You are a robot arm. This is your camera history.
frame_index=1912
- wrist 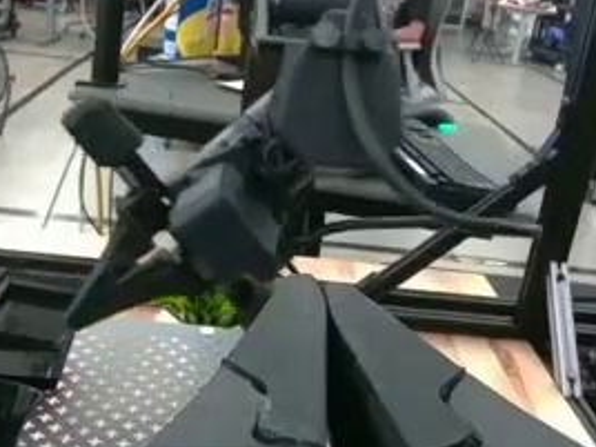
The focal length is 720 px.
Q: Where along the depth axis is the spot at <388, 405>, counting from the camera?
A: In camera coordinates, the spot at <388, 405> has a depth of 2.9in.
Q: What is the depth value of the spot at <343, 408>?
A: The z-distance from the camera to the spot at <343, 408> is 3.4in.
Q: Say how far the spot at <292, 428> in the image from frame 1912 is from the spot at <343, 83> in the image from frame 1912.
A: Taking depth into account, the spot at <292, 428> in the image from frame 1912 and the spot at <343, 83> in the image from frame 1912 are 11.2in apart.
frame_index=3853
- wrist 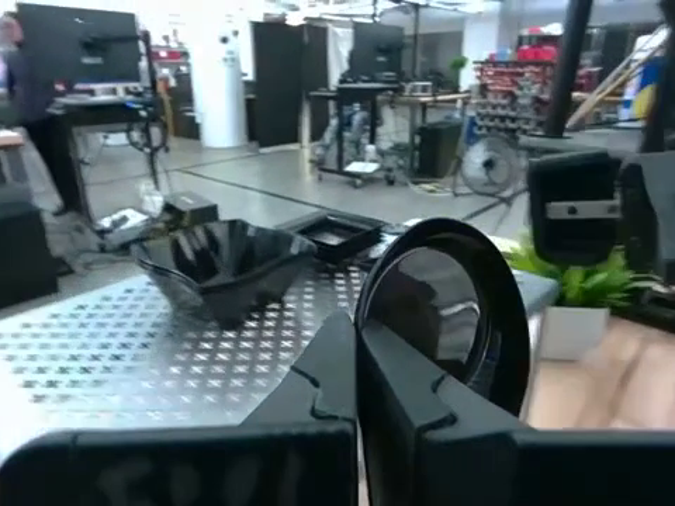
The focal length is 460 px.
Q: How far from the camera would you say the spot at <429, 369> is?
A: Measured from the camera, the spot at <429, 369> is 3.1in away.
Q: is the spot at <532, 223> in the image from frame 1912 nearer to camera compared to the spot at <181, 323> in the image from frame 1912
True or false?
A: False.
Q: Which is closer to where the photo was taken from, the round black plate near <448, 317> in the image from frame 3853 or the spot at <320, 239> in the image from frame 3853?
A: Of the round black plate near <448, 317> in the image from frame 3853 and the spot at <320, 239> in the image from frame 3853, the one in front from the camera's view is the round black plate near <448, 317> in the image from frame 3853.
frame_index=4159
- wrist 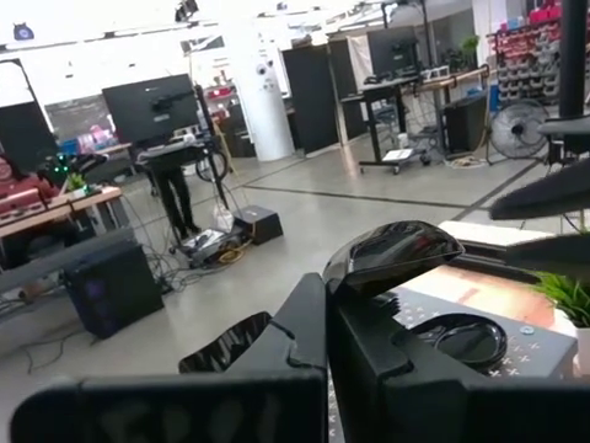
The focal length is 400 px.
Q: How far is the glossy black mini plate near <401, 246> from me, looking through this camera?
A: From the viewpoint of this photo, the glossy black mini plate near <401, 246> is 4.1in away.
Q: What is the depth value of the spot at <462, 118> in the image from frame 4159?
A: In camera coordinates, the spot at <462, 118> in the image from frame 4159 has a depth of 161.8in.
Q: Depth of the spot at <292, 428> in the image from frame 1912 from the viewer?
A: By my estimate, the spot at <292, 428> in the image from frame 1912 is 2.5in from the camera.
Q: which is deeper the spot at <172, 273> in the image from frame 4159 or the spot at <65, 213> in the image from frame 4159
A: Between the spot at <172, 273> in the image from frame 4159 and the spot at <65, 213> in the image from frame 4159, the greater distance from the camera belongs to the spot at <172, 273> in the image from frame 4159.
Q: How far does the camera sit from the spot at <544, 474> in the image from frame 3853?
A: From the lens, the spot at <544, 474> in the image from frame 3853 is about 1.5in away.
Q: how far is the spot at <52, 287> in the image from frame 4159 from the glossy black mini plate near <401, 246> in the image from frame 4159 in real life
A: Taking depth into account, the glossy black mini plate near <401, 246> in the image from frame 4159 and the spot at <52, 287> in the image from frame 4159 are 131.3in apart.
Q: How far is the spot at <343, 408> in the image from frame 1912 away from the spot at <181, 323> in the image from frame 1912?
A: The distance from the spot at <343, 408> in the image from frame 1912 to the spot at <181, 323> in the image from frame 1912 is 21.5in.
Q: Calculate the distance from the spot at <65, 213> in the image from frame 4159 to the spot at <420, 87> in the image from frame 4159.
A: The direct distance between the spot at <65, 213> in the image from frame 4159 and the spot at <420, 87> in the image from frame 4159 works out to 140.0in.
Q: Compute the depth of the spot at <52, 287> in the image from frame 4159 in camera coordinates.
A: In camera coordinates, the spot at <52, 287> in the image from frame 4159 has a depth of 113.0in.
